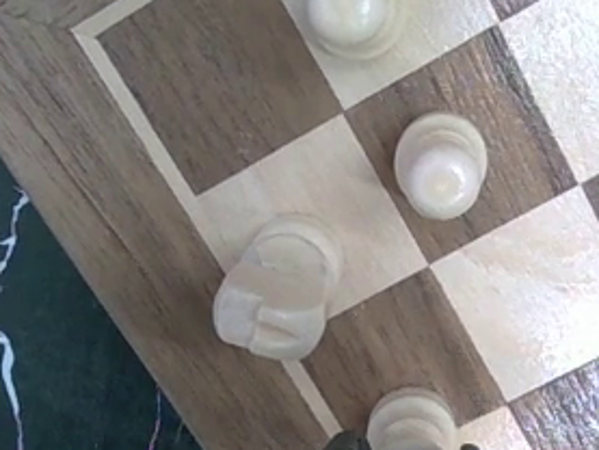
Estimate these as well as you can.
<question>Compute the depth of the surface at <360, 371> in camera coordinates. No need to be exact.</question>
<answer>It's 7 in away.</answer>
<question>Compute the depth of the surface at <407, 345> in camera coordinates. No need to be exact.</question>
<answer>It's 7 in away.</answer>
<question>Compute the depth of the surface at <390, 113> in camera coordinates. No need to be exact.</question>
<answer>It's 6 in away.</answer>
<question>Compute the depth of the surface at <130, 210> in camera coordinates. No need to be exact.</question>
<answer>It's 7 in away.</answer>
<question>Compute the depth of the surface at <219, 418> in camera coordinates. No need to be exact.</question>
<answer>It's 7 in away.</answer>
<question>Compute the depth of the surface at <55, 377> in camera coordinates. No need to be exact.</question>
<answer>It's 8 in away.</answer>
